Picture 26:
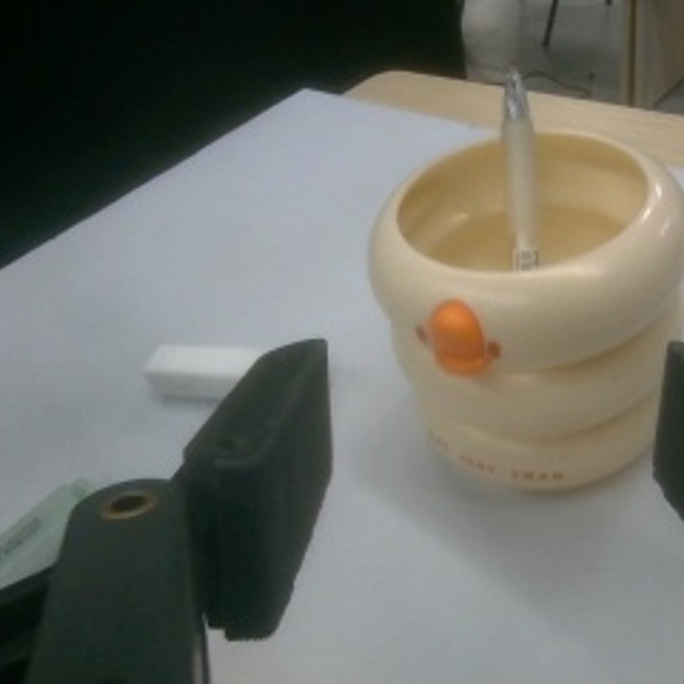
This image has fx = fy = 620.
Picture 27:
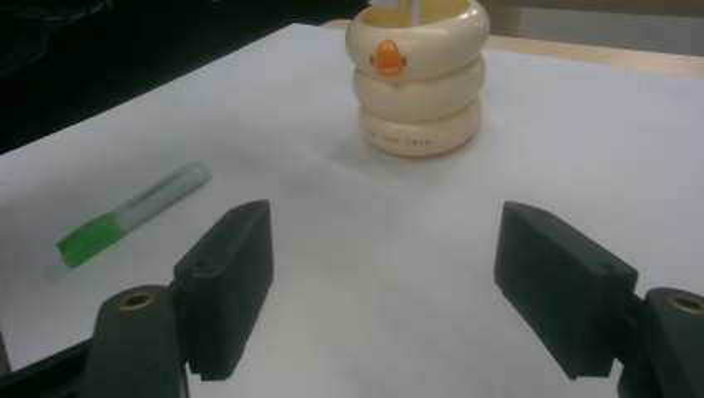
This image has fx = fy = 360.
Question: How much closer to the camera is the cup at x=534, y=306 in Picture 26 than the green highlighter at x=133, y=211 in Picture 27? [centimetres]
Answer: 11.6

